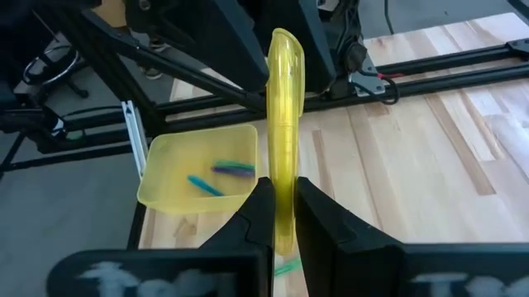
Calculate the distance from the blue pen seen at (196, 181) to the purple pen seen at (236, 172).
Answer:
~73mm
